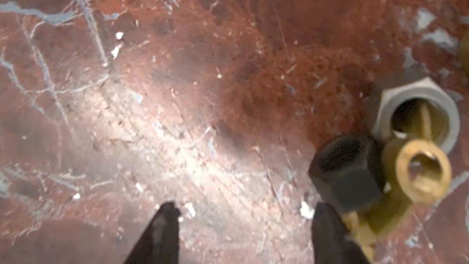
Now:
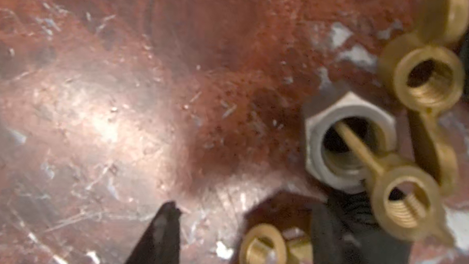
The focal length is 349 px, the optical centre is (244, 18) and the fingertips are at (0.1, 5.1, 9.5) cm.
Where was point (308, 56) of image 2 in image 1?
[394, 36]
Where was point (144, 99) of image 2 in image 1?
[246, 68]
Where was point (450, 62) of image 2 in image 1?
out of view
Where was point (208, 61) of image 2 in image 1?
[305, 37]
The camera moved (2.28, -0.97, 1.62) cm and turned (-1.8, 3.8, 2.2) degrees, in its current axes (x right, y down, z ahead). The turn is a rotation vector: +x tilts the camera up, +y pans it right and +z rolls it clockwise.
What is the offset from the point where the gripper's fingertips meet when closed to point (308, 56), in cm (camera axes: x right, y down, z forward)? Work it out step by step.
Match in image 1: (394, 36)
Lens distortion: small
Without the rotation = (394, 36) rotated by (1.8, -3.8, -2.2) degrees = (368, 20)
Disparity in x = 368 - 308 = 60 px
Pixels from centre = 368 - 244 = 124 px
Depth = (focal length * move right - pixels from centre * move ahead) / disparity = (349 * 2.28 - 124 * 1.62) / 60 = (795.72 - 200.88) / 60 = 594.84 / 60 = 9.9 cm
Right of the camera = (x - centre x) * depth / focal length = (308 - 244) * 9.9 / 349 = 1.8 cm
Down from the camera = (y - centre y) * depth / focal length = (56 - 18) * 9.9 / 349 = 1.1 cm
From the fingertips = (right, down, depth) - fingertips = (1.8, 1.1, 9.9) - (0.1, 5.1, 9.5) = (1.7, -4.0, 0.4) cm
Between the fingers? no
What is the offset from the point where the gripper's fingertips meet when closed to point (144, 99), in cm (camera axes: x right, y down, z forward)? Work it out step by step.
Match in image 1: (246, 68)
Lens distortion: small
Without the rotation = (246, 68) rotated by (1.8, -3.8, -2.2) degrees = (225, 57)
Disparity in x = 225 - 144 = 81 px
Pixels from centre = 225 - 244 = -19 px
Depth = (focal length * move right - pixels from centre * move ahead) / disparity = (349 * 2.28 - (-19) * 1.62) / 81 = (795.72 - (-30.78)) / 81 = 826.5 / 81 = 10.2 cm
Right of the camera: about -2.9 cm
Down from the camera: about 2.2 cm
From the fingertips = (right, down, depth) - fingertips = (-2.9, 2.2, 10.2) - (0.1, 5.1, 9.5) = (-3.0, -2.9, 0.7) cm
Between the fingers? no
